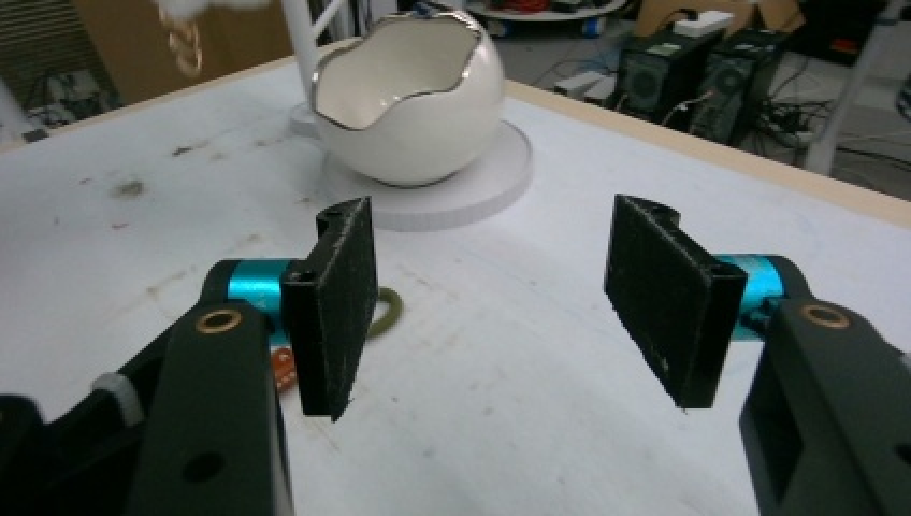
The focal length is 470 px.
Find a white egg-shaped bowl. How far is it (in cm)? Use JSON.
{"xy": [407, 102], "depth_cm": 26.7}
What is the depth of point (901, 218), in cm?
30.1
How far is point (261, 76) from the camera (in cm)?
57.5
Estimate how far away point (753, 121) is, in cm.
159.9
